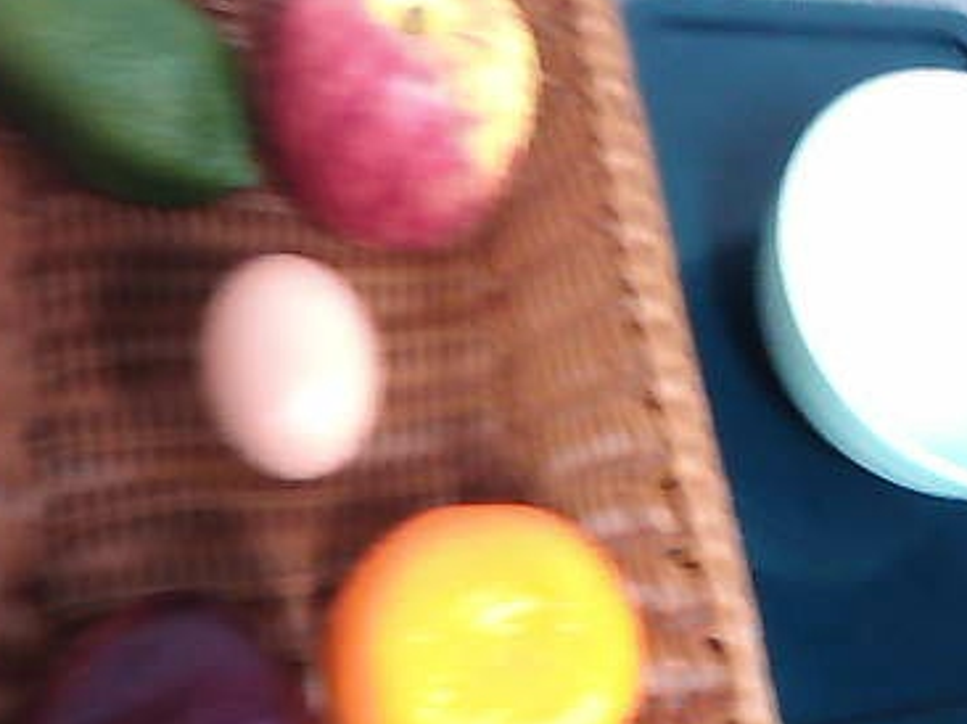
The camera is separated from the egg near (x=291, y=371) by 29.9 cm.
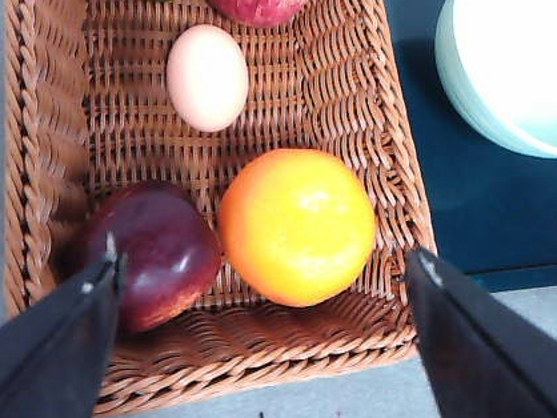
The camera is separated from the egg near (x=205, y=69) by 31.4 cm.
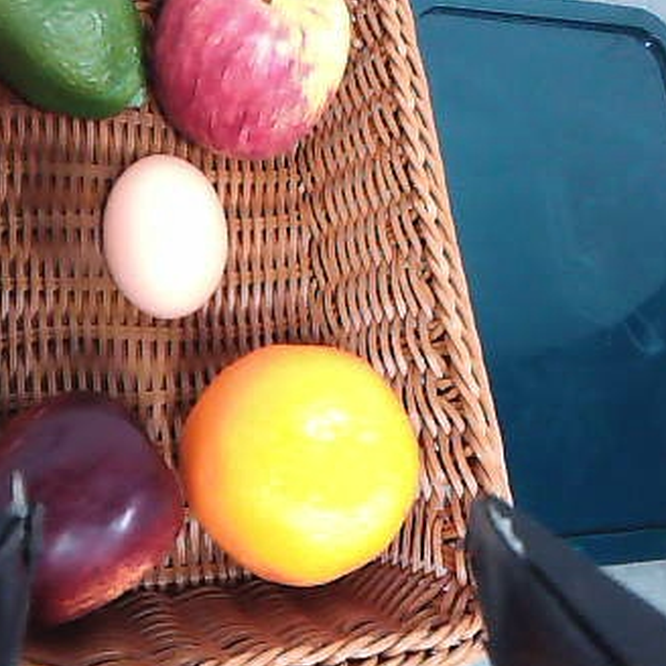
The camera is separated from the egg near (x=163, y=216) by 31.5 cm.
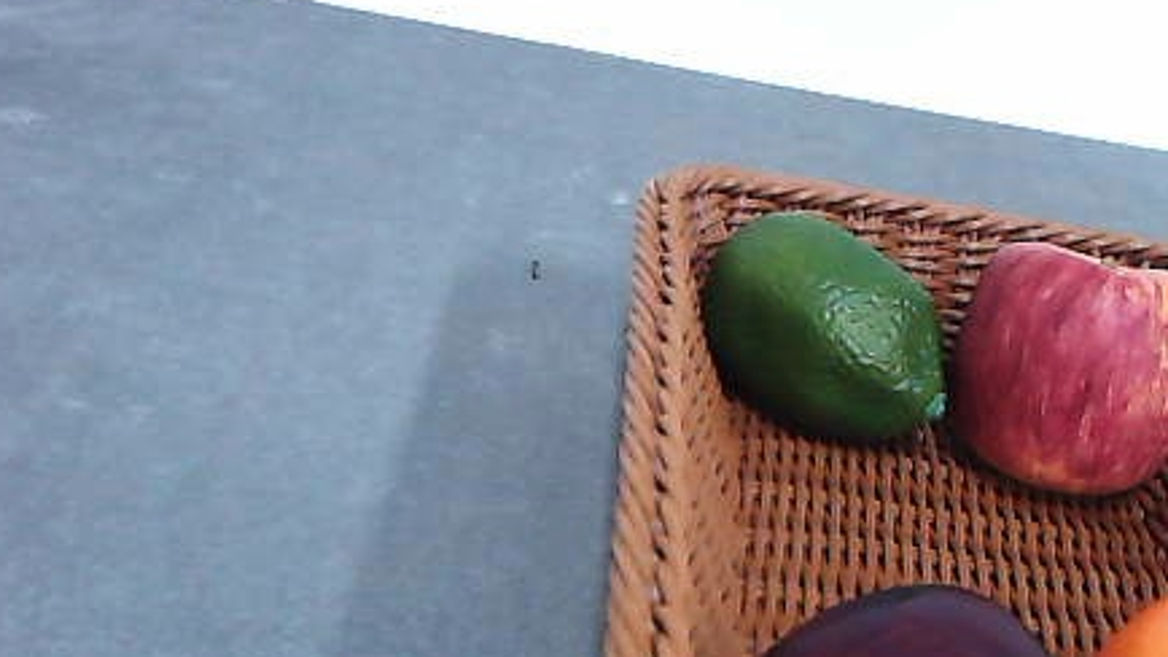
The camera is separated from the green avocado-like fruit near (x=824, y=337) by 34.7 cm.
